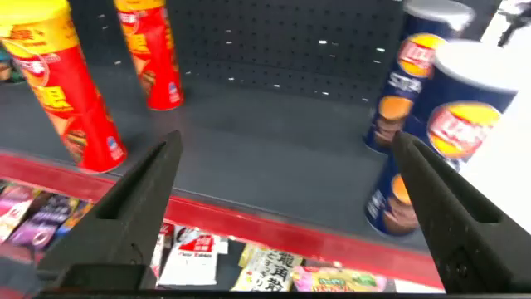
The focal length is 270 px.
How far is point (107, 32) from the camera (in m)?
0.59
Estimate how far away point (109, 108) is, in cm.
50.3
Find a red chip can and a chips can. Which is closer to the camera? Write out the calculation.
Red chip can: pixel (143, 15), depth ≈ 38.5 cm
Chips can: pixel (39, 40), depth ≈ 24.4 cm
Comparison: 24.4 < 38.5
Closer to the camera: chips can
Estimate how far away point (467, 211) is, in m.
0.08
